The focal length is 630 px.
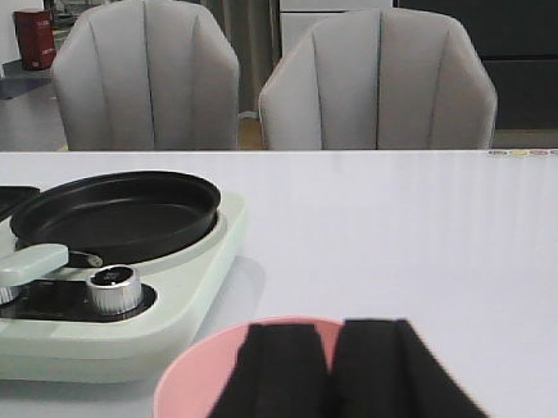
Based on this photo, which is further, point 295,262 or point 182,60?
point 182,60

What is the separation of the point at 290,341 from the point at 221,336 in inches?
10.82

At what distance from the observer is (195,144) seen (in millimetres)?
1827

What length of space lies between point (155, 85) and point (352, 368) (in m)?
1.784

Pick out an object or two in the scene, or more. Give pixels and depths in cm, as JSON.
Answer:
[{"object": "pink bowl", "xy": [204, 385], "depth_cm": 36.3}]

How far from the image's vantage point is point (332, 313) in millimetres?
505

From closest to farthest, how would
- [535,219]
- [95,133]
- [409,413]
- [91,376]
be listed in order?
[409,413]
[91,376]
[535,219]
[95,133]

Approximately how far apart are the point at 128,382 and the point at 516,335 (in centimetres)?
27.9

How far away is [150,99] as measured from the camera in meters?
1.822

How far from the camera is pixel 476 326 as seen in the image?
47.7 cm

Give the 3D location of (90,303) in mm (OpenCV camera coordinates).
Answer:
(-120, 60, 413)

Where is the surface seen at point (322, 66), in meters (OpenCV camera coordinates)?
(0.093, -0.303, 1.331)

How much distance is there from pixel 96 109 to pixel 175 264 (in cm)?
138.5

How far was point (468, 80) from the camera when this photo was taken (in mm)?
1208

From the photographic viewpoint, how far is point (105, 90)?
1.766 m

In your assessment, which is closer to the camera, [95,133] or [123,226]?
[123,226]

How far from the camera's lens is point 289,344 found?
105mm

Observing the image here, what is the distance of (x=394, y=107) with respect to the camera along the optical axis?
1325 mm
